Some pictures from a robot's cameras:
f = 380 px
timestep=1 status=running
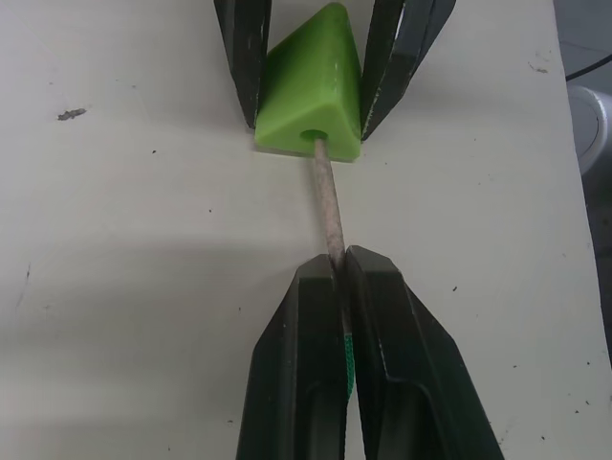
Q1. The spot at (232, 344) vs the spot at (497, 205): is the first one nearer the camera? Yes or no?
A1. Yes.

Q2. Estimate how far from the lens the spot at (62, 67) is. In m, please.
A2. 0.109

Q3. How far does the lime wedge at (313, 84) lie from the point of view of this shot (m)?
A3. 0.091

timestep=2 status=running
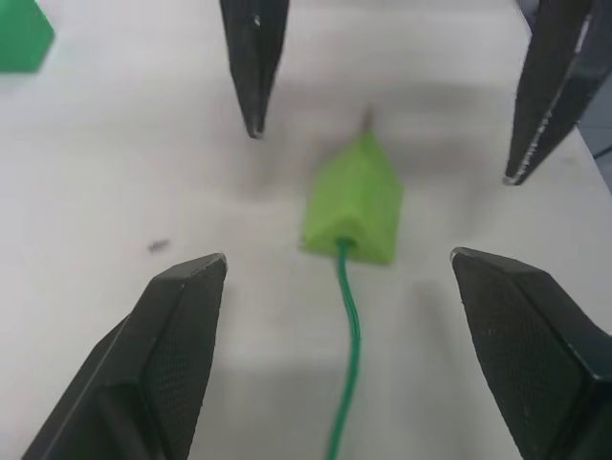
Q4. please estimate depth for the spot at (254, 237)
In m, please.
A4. 0.126

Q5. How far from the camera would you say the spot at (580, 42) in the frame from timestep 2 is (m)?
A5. 0.078

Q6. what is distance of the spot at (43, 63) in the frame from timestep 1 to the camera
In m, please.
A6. 0.108

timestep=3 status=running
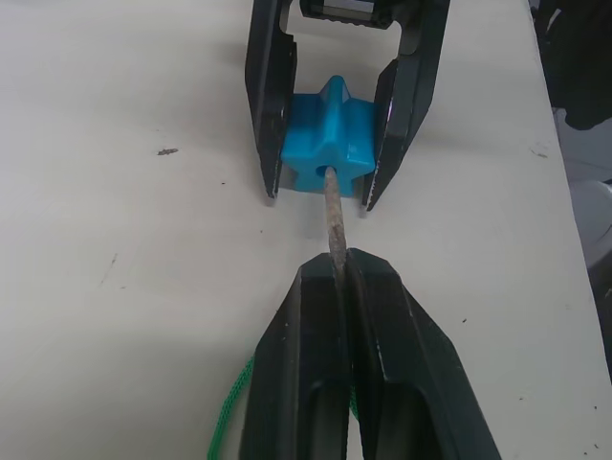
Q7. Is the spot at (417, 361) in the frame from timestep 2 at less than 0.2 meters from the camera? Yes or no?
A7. Yes.

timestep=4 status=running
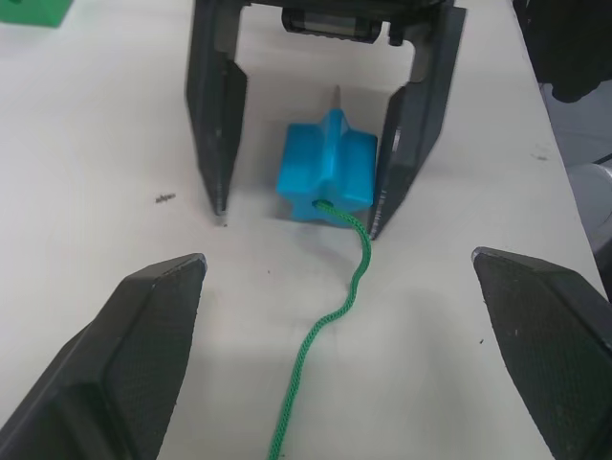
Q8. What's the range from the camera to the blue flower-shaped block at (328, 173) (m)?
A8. 0.116

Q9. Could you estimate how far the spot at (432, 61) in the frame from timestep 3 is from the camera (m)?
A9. 0.117

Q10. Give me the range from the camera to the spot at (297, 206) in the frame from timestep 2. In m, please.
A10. 0.131

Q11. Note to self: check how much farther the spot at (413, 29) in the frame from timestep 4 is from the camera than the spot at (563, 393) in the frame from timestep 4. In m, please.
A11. 0.058

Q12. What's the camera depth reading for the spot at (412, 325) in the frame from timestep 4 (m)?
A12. 0.121

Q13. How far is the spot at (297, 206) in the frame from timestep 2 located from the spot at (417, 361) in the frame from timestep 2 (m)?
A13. 0.062

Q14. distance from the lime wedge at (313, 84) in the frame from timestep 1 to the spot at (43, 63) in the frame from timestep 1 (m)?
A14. 0.081

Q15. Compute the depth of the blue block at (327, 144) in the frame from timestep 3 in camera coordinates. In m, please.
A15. 0.119

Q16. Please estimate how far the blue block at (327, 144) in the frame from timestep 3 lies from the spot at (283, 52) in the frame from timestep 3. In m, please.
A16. 0.033

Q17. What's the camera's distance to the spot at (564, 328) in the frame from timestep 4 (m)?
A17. 0.066

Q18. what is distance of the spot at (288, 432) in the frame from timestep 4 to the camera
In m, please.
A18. 0.105

